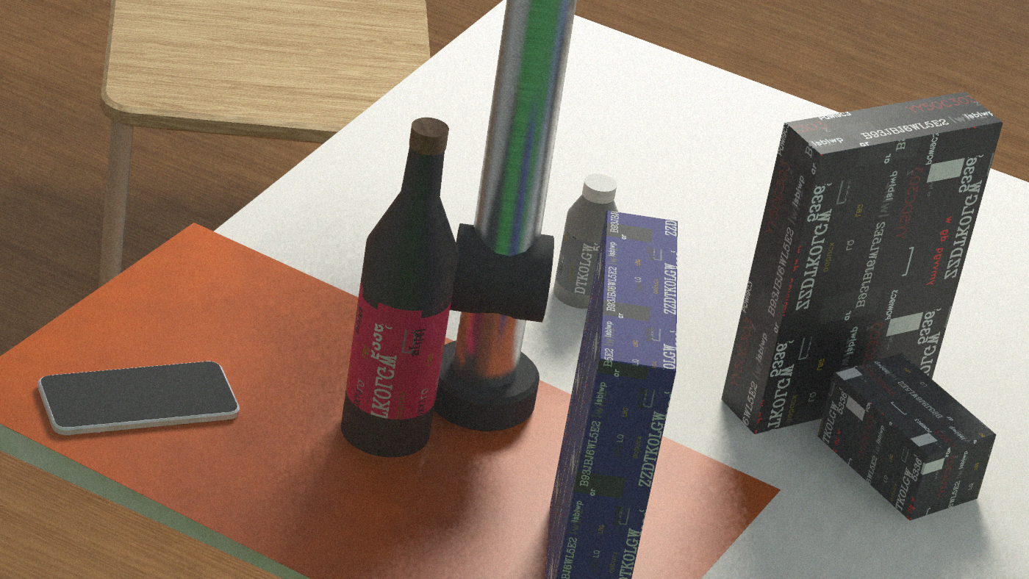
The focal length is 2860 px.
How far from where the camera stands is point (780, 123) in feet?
9.736

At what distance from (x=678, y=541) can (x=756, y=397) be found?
0.186m

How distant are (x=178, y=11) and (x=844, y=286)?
1.698 meters

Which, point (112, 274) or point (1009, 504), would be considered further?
point (112, 274)

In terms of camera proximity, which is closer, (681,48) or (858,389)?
(858,389)

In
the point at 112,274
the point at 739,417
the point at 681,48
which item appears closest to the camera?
the point at 739,417

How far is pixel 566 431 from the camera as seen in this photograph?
2301mm

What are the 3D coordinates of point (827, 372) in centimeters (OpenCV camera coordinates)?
(27.5, 7.3, 250.3)

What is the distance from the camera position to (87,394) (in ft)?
7.855

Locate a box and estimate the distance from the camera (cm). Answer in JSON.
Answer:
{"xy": [858, 250], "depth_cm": 243.1}

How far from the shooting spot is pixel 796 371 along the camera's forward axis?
2.480 metres

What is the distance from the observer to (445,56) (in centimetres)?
298.3

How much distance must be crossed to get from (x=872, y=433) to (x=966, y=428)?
3.11 inches

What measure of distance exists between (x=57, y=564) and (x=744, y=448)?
1408 mm

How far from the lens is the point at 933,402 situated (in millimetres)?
2455

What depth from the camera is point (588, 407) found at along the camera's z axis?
2.082m

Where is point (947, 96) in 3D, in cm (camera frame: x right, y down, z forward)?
(37.3, -16.6, 245.7)

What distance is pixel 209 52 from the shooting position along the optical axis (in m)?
3.844
